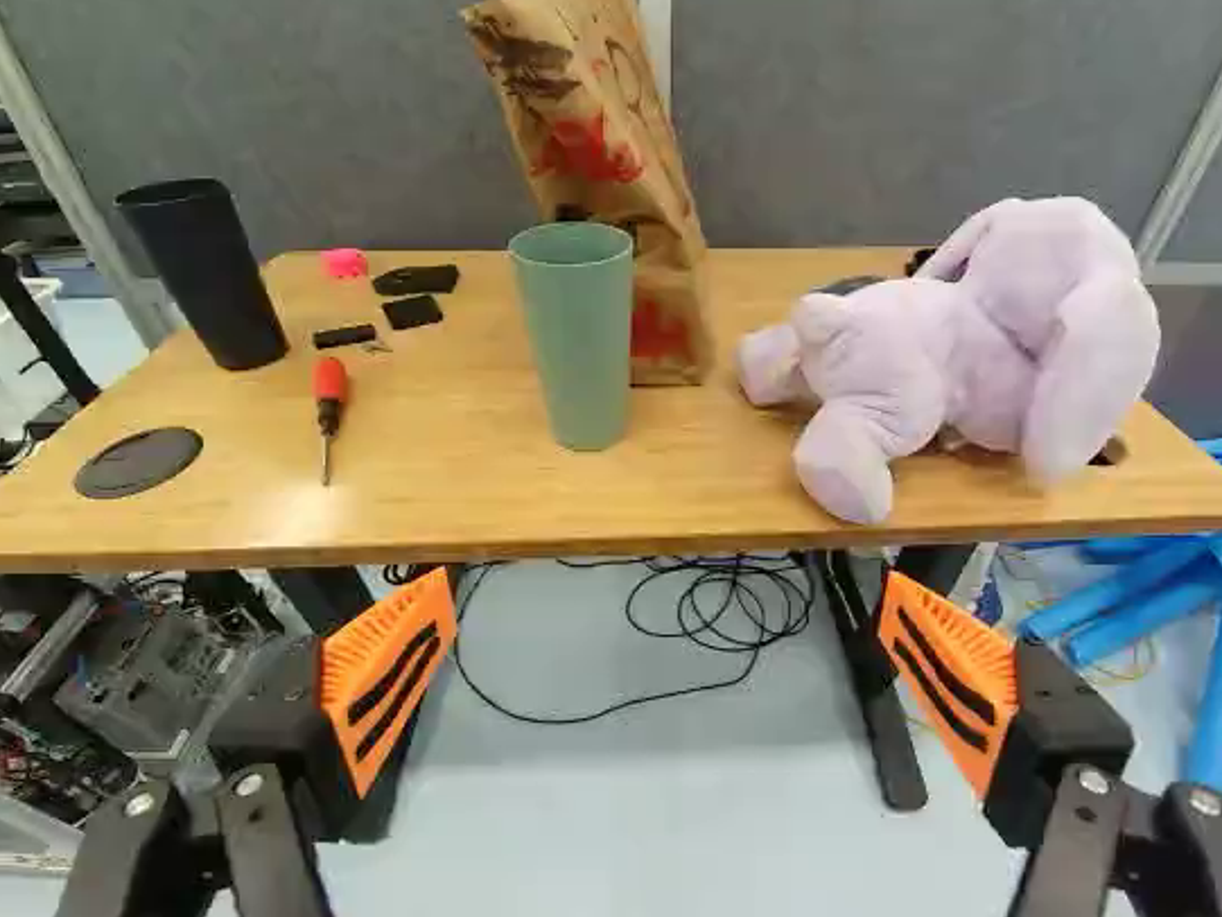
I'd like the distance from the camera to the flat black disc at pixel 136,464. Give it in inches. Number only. 17.6
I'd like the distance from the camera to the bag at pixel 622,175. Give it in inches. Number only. 15.9
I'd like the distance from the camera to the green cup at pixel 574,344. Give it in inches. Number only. 15.5
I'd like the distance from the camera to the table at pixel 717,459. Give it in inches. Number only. 17.8
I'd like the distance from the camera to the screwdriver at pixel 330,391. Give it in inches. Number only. 19.5
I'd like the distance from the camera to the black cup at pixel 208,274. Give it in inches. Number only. 19.7
